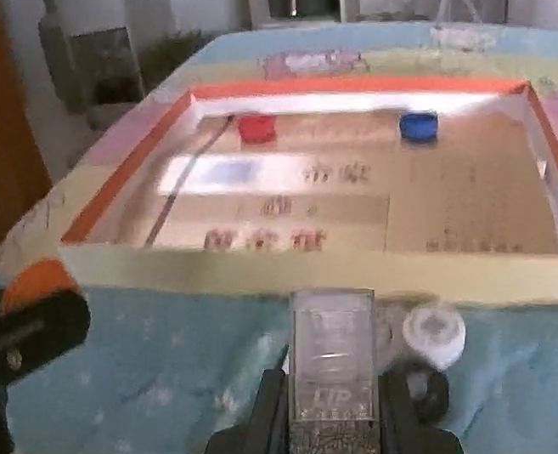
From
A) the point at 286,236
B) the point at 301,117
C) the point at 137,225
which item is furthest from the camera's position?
the point at 301,117

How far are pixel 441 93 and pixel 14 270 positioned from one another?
35.4cm

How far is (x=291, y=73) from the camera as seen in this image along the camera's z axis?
55.3 centimetres

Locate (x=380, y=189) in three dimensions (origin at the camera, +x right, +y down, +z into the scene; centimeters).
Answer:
(6.5, -2.5, 33.4)

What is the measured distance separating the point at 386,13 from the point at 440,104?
1849mm

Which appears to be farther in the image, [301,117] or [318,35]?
[318,35]

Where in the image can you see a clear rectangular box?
(333, 408)

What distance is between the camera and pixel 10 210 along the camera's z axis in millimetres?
383

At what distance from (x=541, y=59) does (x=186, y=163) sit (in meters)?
0.412

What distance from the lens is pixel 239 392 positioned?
0.228 metres

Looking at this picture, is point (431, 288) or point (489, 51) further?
point (489, 51)

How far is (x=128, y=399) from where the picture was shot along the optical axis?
23.6 centimetres

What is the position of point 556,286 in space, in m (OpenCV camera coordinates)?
(0.134, 0.028, 0.228)

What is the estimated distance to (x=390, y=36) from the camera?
62.2 cm

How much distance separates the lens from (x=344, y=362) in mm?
113

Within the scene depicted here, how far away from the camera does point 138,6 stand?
1884 mm

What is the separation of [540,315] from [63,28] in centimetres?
217.7

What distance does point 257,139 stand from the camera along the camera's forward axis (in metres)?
0.418
